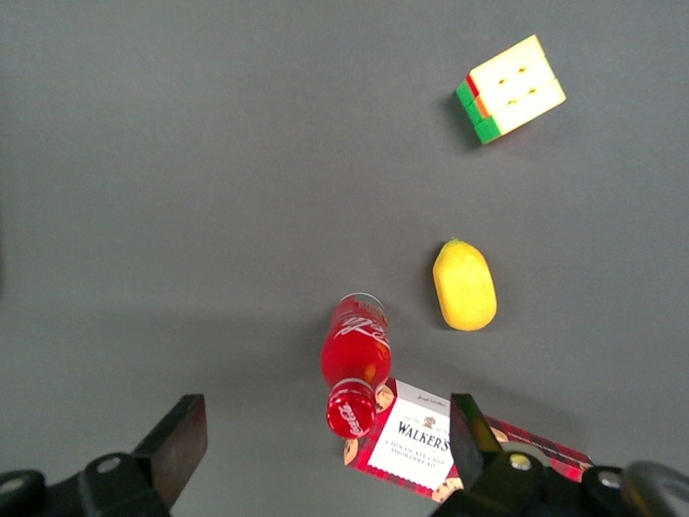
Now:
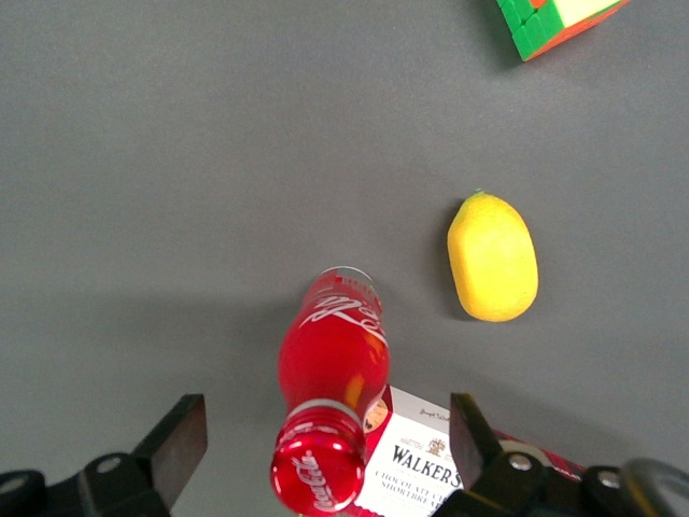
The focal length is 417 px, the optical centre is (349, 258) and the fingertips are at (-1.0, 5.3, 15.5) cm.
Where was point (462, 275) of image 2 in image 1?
[443, 298]
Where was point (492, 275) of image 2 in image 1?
[462, 298]
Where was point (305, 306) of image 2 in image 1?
[334, 323]
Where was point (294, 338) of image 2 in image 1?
[329, 346]
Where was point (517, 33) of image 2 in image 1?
[477, 126]
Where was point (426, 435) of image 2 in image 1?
[422, 414]
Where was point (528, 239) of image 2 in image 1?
[487, 273]
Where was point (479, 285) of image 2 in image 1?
[454, 306]
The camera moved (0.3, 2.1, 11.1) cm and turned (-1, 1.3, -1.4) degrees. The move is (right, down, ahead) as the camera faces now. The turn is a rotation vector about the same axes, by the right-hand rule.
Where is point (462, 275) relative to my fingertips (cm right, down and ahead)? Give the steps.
Same point in image 1: (443, 298)
Lens distortion: small
Corrected for the turn = (443, 298) rotated by (1, -1.3, 1.4) degrees = (432, 293)
Parallax in x = 432 - 462 = -30 px
Pixels from centre = 432 - 349 = 83 px
Depth = (focal length × move right - pixels from centre × move ahead) / parallax = (417 × 0.3 - 83 × 11.1) / (-30) = (125.1 - 921.3) / (-30) = -796.2 / (-30) = 26.5 cm
Right of the camera = (x - centre x) × depth / focal length = (462 - 349) × 26.5 / 417 = 7.2 cm
Down from the camera = (y - centre y) × depth / focal length = (275 - 258) × 26.5 / 417 = 1.1 cm
Offset = (right, down, depth) - fingertips = (7.2, 1.1, 26.5) - (-1.0, 5.3, 15.5) = (8.2, -4.2, 11.0) cm
If I closed now, would that point be between the fingertips? no
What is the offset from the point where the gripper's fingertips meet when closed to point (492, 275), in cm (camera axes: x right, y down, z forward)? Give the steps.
Same point in image 1: (462, 298)
Lens distortion: small
Corrected for the turn = (462, 298) rotated by (1, -1.3, 1.4) degrees = (451, 293)
Parallax in x = 451 - 492 = -41 px
Pixels from centre = 451 - 349 = 102 px
Depth = (focal length × move right - pixels from centre × move ahead) / parallax = (417 × 0.3 - 102 × 11.1) / (-41) = (125.1 - 1132.2) / (-41) = -1007.1 / (-41) = 24.6 cm
Right of the camera = (x - centre x) × depth / focal length = (492 - 349) × 24.6 / 417 = 8.4 cm
Down from the camera = (y - centre y) × depth / focal length = (275 - 258) × 24.6 / 417 = 1.0 cm
Offset = (right, down, depth) - fingertips = (8.4, 1.0, 24.6) - (-1.0, 5.3, 15.5) = (9.4, -4.3, 9.1) cm
If I closed now, would that point be between the fingertips? no
